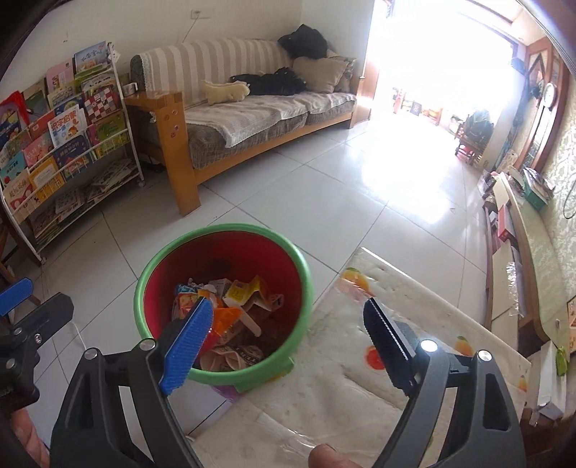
the spot at pixel (279, 399) camera depth (cm) = 21.7
the spot at pixel (346, 273) distance from viewpoint (cm) = 34.4
camera range to the spot at pixel (170, 216) (cm) = 101.2
nearer the camera, the spot at pixel (296, 107) or the spot at pixel (418, 83) = spot at pixel (296, 107)
